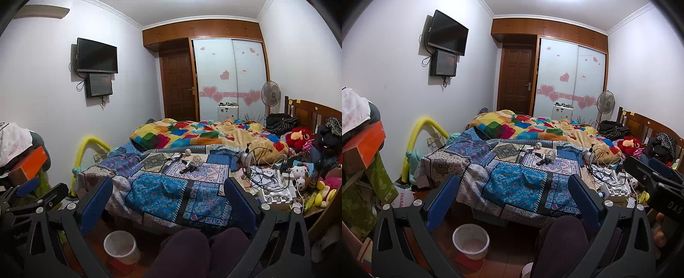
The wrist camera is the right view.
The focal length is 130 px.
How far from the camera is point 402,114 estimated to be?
824 millimetres

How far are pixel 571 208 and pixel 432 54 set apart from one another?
168.8cm

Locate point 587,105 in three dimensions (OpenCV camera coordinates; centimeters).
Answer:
(149.6, -66.4, 231.7)

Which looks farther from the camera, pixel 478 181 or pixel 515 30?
pixel 515 30

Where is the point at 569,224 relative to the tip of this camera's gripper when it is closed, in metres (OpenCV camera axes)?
(0.169, 0.225, 0.176)

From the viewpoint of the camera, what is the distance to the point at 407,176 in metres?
0.878

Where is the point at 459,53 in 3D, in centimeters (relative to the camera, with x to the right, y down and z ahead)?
(-67.7, -106.5, 129.6)

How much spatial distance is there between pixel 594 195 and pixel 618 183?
0.847 metres

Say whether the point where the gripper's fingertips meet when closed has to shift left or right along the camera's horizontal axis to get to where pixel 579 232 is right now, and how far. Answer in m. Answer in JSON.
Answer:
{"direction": "right", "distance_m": 0.189}

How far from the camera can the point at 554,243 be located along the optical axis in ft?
0.859

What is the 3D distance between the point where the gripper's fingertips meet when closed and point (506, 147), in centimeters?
70.7

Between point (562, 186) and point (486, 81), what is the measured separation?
2.598 meters

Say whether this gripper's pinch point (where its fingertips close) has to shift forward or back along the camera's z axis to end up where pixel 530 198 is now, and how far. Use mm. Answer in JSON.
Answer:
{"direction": "forward", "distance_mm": 399}

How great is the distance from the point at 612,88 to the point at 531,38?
196.2 centimetres

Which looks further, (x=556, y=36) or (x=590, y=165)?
(x=556, y=36)

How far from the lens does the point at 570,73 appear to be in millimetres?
2172

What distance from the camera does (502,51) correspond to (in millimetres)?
2771

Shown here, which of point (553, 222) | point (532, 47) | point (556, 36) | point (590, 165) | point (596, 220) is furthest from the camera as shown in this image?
point (532, 47)

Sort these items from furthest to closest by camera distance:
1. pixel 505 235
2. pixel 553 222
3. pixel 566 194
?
pixel 505 235
pixel 566 194
pixel 553 222

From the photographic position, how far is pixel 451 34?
3.310ft

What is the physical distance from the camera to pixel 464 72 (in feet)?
5.533

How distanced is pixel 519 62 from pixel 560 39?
1192 millimetres

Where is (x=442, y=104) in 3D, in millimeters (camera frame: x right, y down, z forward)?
(-857, -399, 1385)

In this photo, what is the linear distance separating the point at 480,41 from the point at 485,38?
0.243 meters

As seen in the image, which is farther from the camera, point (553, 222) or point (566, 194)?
point (566, 194)

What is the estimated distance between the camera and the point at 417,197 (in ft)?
2.576

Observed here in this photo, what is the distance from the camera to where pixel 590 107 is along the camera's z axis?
2.315 metres
